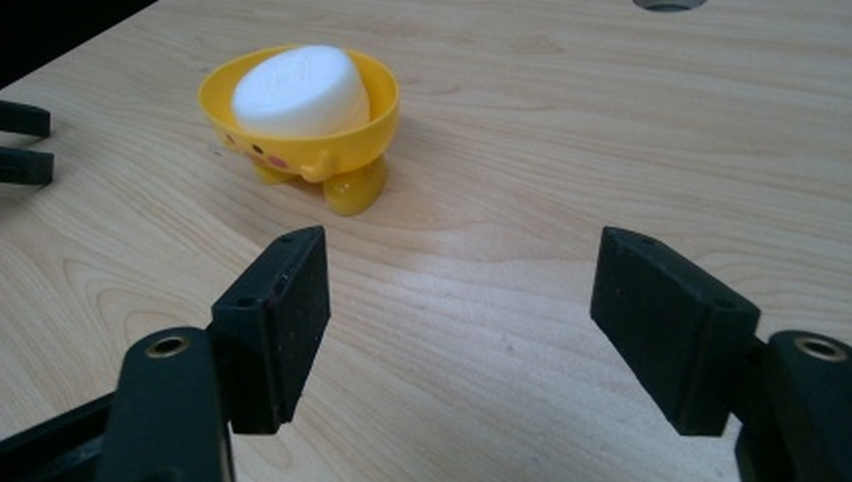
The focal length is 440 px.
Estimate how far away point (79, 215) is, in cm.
28.0
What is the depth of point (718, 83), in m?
0.247
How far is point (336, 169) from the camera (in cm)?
20.2
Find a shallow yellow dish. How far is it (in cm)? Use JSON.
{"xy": [338, 159], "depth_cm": 19.8}
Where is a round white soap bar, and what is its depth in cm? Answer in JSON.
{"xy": [300, 95], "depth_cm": 19.8}
